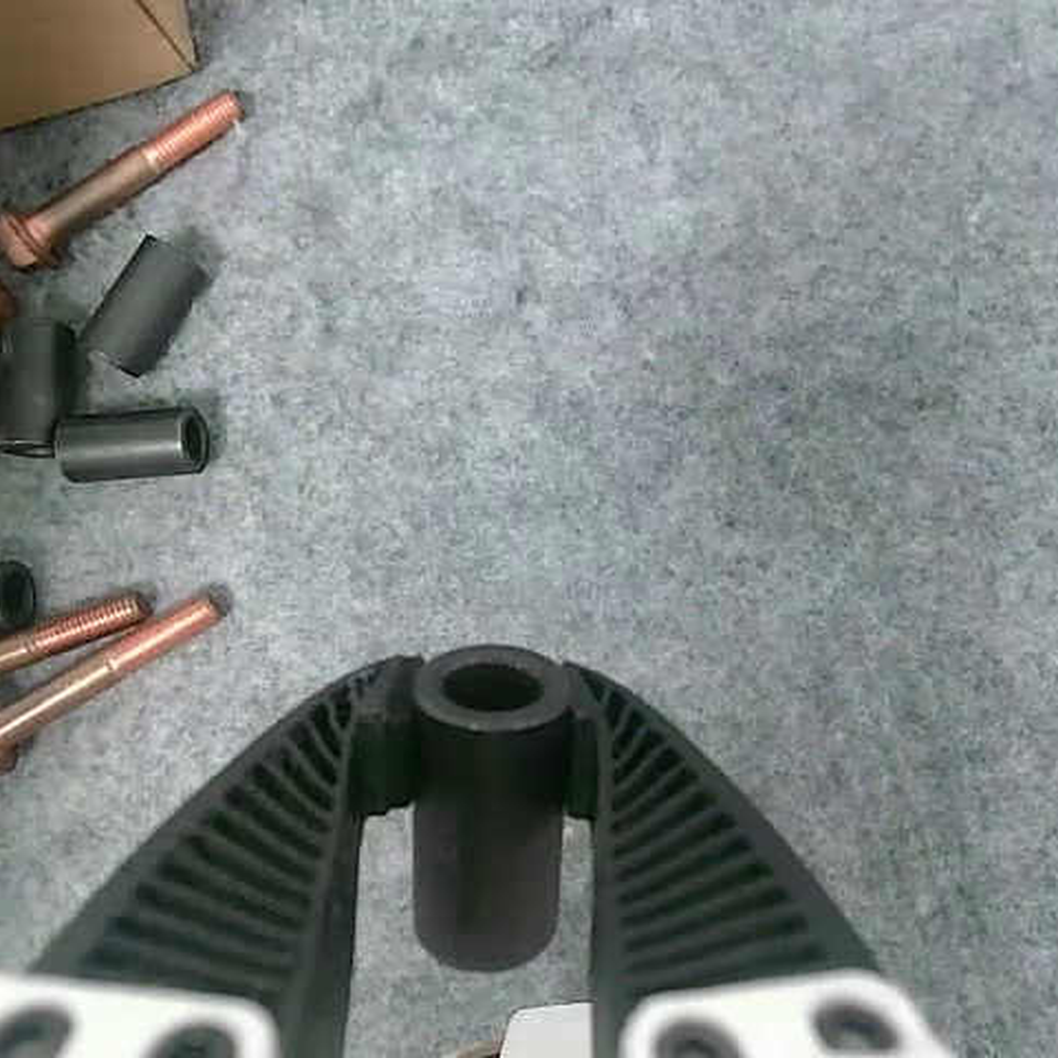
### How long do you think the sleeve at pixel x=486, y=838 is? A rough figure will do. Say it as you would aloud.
four centimetres

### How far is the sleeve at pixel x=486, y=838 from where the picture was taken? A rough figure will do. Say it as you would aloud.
twelve centimetres

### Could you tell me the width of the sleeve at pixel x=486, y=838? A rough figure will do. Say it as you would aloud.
two centimetres

